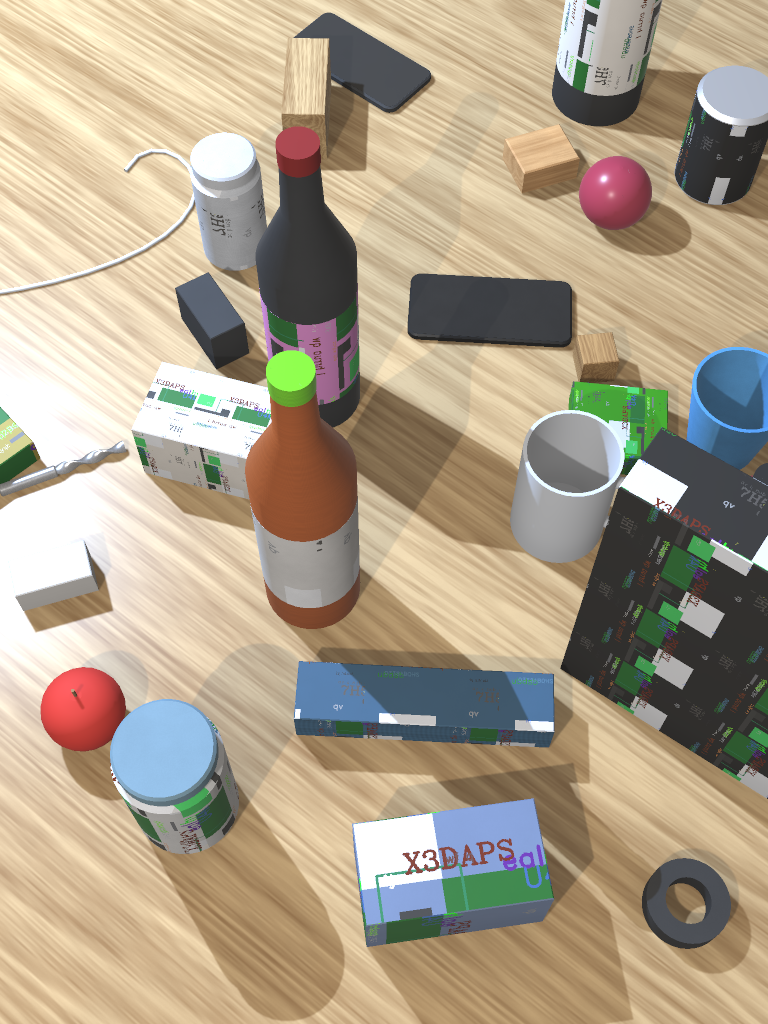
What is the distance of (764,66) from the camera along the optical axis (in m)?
1.332

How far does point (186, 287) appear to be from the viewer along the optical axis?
1.136 metres

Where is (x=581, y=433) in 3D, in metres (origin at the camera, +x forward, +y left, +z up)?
(1.020, -0.155, 0.061)

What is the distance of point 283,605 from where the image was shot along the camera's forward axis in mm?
1006

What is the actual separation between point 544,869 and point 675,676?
0.161 m

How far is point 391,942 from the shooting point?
35.88 inches

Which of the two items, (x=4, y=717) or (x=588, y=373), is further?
(x=588, y=373)

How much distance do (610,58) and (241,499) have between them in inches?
21.43

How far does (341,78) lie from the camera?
131.1 centimetres

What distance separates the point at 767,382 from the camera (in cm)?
107.1

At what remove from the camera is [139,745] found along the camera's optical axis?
84.9cm

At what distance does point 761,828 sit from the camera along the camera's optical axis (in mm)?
955

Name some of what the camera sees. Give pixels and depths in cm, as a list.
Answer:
- phone (368, 64): 132.0 cm

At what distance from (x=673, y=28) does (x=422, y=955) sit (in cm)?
96.9

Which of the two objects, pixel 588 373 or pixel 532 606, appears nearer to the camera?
pixel 532 606

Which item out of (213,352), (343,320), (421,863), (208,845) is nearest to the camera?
(421,863)

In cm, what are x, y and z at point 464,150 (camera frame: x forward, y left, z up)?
(127.5, -7.9, 35.4)

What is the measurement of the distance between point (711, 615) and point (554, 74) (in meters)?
0.696
